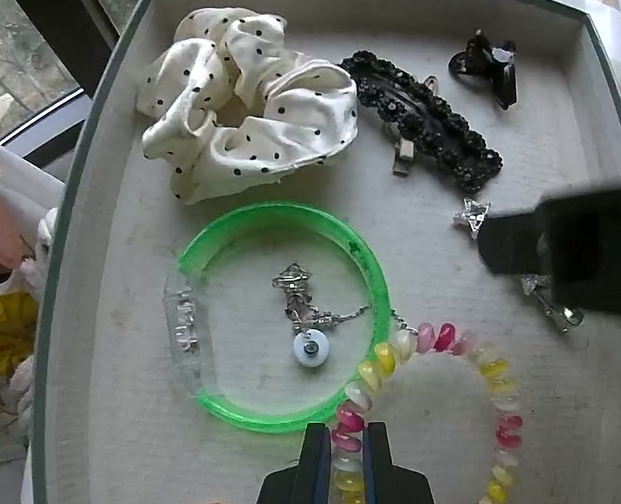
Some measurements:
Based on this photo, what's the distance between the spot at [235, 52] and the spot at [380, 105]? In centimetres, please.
6.1
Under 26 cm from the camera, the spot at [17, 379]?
Nope
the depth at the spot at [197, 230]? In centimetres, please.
16.3
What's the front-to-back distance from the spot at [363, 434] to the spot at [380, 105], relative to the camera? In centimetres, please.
5.4
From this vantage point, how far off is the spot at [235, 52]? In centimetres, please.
14.8
